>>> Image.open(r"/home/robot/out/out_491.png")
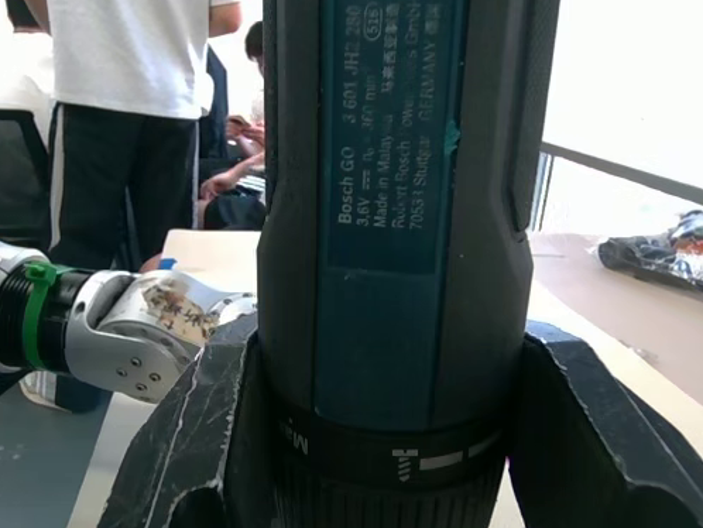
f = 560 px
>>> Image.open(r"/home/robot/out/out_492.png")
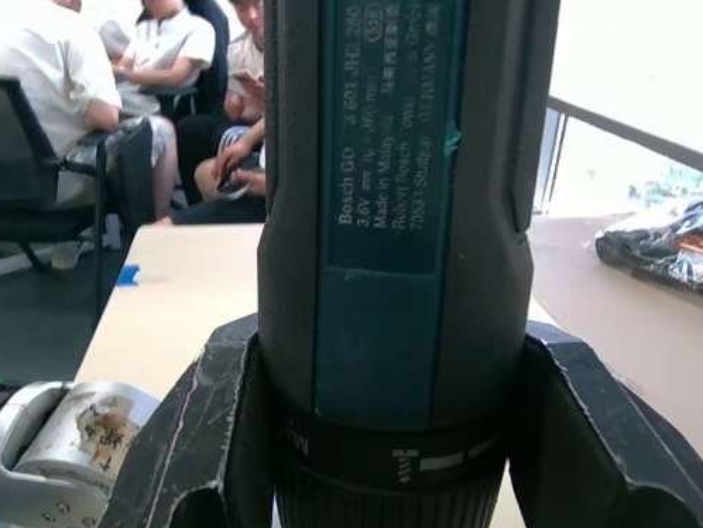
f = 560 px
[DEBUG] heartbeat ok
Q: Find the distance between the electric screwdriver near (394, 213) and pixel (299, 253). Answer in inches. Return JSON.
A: {"result_in": 0.5}
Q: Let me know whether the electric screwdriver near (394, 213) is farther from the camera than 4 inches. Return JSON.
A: {"result": false}
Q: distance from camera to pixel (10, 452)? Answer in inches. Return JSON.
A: {"result_in": 8.6}
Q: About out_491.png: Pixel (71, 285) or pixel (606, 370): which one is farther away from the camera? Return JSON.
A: {"result": "pixel (71, 285)"}
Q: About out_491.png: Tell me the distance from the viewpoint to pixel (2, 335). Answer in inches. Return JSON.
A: {"result_in": 11.0}
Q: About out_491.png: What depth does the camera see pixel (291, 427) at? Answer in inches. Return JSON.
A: {"result_in": 3.0}
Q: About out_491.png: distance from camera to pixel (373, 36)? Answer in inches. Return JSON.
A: {"result_in": 2.3}
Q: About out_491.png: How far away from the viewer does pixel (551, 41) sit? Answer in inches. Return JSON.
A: {"result_in": 2.5}
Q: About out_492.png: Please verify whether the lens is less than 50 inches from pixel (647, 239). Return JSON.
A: {"result": true}
